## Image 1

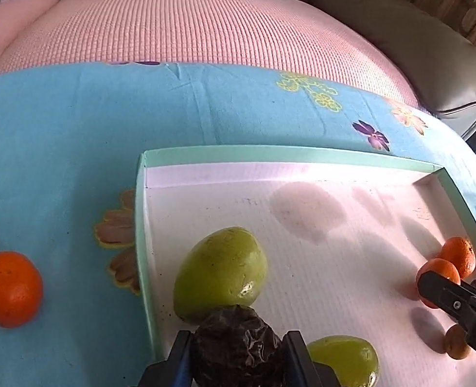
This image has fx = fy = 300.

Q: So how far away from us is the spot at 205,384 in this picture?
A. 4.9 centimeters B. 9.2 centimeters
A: B
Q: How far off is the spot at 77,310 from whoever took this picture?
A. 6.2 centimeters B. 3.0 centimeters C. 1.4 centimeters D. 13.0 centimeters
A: D
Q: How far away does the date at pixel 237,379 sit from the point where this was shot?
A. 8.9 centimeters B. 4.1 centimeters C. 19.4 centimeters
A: A
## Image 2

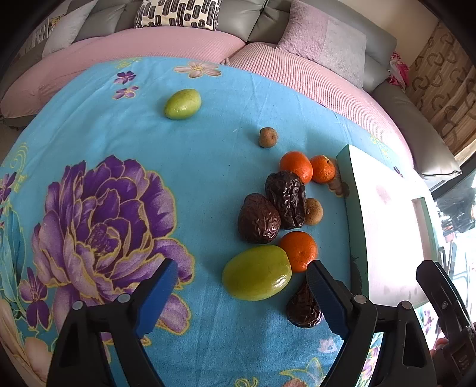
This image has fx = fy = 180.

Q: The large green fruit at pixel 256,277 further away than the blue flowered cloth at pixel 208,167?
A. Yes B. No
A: B
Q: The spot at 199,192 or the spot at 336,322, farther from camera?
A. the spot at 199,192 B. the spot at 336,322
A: A
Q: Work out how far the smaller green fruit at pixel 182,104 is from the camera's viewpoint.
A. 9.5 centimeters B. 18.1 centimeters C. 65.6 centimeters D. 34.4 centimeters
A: B
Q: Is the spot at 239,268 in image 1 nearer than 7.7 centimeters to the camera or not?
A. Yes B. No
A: B
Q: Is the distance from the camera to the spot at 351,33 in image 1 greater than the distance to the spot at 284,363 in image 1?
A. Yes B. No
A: A
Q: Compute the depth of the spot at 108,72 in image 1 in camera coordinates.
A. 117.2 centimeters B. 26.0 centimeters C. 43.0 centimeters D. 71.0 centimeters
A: B
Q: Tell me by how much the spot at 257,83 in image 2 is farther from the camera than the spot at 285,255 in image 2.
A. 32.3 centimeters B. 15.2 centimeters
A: B
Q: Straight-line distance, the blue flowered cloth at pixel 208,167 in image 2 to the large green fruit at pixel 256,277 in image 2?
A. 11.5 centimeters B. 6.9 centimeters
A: A
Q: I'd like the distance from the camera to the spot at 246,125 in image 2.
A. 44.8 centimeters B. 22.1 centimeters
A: B
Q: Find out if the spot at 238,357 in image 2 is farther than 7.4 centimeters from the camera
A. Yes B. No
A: A
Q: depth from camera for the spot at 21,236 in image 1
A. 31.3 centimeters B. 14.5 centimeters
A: B
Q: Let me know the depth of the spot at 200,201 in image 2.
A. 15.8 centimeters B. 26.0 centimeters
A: A
